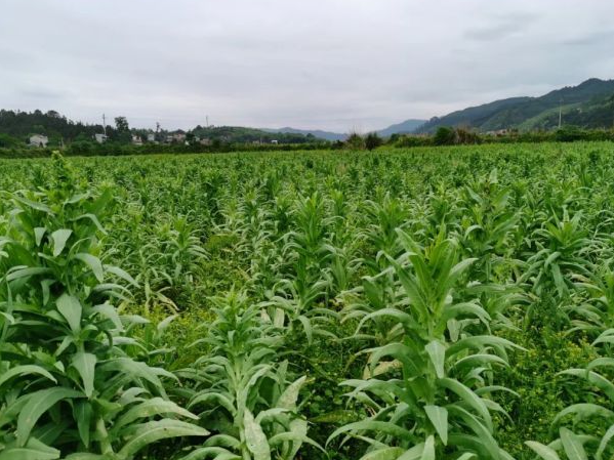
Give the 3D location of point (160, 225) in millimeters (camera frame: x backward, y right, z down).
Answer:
(-7588, -2507, -70)

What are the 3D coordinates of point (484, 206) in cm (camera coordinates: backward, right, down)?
(-384, 154, -20)

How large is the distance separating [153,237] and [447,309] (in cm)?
567

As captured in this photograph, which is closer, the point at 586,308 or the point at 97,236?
the point at 586,308

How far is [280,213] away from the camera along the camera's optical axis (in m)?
6.45

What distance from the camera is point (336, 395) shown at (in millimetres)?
3212

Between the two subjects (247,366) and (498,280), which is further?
(498,280)

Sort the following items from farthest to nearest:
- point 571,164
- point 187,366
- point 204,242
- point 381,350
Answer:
point 571,164, point 204,242, point 187,366, point 381,350

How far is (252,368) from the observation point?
273cm

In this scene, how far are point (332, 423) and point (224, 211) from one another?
695cm

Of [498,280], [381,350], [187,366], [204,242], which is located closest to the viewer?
[381,350]

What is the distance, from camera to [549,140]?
37.5 m

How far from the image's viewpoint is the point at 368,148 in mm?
40528

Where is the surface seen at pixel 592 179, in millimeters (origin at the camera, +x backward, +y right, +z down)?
(-10396, 6746, -1185)

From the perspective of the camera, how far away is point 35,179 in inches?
338

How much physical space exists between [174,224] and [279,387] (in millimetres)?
4158

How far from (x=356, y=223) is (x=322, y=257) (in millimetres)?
3115

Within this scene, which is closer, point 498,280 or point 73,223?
point 73,223

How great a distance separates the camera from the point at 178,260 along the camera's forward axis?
20.9ft

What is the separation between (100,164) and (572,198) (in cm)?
2440

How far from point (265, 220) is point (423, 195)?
498 cm

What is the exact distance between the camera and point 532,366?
10.8 ft

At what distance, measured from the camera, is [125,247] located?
6.96 m
